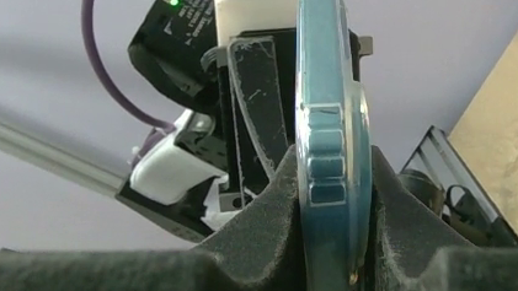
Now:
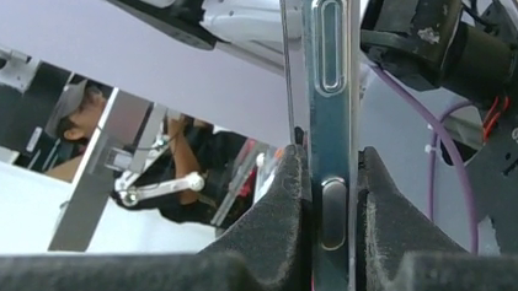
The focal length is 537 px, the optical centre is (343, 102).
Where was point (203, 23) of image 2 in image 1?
[204, 219]
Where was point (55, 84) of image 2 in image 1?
hidden
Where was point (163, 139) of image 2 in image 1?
out of view
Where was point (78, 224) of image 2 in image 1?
out of view
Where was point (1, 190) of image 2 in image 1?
out of view
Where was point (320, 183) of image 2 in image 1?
on the gripper
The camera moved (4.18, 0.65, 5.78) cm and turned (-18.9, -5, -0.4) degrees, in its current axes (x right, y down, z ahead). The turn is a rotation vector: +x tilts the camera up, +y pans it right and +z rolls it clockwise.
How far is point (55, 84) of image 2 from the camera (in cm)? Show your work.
Same point in image 1: hidden, so can't triangulate
Depth ≈ 114.2 cm
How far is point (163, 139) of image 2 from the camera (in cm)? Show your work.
Same point in image 1: out of view, so can't triangulate
Depth ≈ 152.4 cm
